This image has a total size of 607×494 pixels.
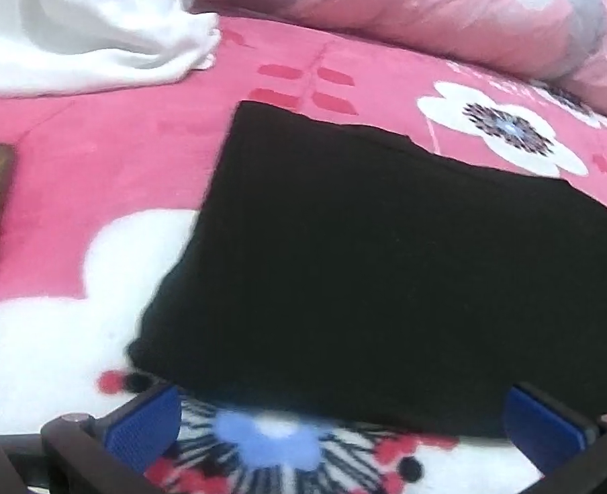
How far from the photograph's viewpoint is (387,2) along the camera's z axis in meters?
0.677

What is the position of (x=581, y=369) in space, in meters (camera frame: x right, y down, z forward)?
(0.145, 0.064, 0.228)

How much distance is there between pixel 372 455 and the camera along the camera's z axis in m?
0.174

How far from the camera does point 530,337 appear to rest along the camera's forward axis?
0.788ft

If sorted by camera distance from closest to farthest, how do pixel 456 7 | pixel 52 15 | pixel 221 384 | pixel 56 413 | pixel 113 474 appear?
1. pixel 113 474
2. pixel 56 413
3. pixel 221 384
4. pixel 52 15
5. pixel 456 7

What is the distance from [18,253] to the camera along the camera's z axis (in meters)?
0.198

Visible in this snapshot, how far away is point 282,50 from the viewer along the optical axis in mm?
577

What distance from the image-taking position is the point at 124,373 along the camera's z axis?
6.80 inches

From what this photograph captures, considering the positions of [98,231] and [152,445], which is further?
[98,231]

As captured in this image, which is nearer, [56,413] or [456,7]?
[56,413]

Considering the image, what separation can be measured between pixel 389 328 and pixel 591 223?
0.951 ft

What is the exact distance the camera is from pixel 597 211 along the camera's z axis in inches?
16.59

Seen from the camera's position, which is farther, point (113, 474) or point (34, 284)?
point (34, 284)

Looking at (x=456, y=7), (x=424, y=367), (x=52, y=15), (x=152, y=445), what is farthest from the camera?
(x=456, y=7)

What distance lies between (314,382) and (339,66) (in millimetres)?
481

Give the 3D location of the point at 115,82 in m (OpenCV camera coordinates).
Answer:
(-0.152, -0.132, 0.367)

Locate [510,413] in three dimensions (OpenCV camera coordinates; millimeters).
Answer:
(57, 46, 126)

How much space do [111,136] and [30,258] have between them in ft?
0.430

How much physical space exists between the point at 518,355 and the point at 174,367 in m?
0.161

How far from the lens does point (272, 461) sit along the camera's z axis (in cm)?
16.4

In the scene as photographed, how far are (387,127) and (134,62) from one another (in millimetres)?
243

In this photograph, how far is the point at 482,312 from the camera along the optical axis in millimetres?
247

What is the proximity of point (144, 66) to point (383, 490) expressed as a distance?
1.225ft
